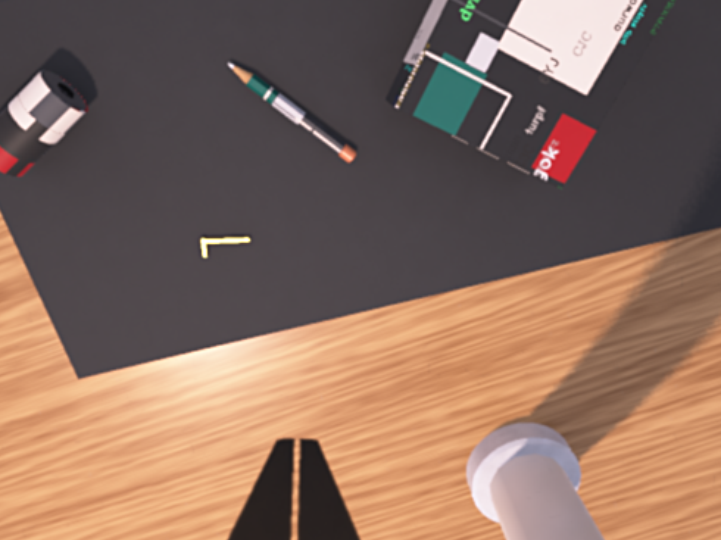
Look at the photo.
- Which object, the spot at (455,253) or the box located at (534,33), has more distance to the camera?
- The spot at (455,253)
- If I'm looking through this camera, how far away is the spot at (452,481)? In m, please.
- 0.51 meters
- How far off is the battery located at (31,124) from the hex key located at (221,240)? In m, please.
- 0.13 meters
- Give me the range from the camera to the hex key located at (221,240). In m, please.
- 0.40 meters
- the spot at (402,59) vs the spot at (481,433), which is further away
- The spot at (481,433)
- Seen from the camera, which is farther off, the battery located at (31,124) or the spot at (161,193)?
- The spot at (161,193)
